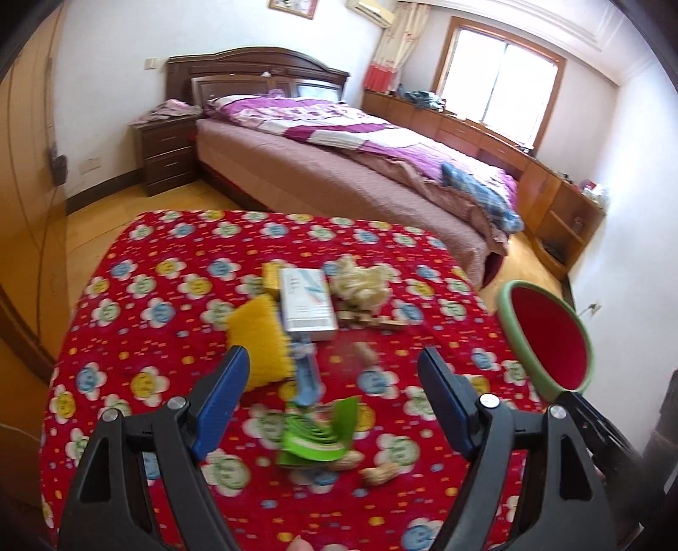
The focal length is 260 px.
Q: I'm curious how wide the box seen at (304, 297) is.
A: 5.3 centimeters
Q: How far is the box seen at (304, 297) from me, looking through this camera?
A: 27.5 centimeters
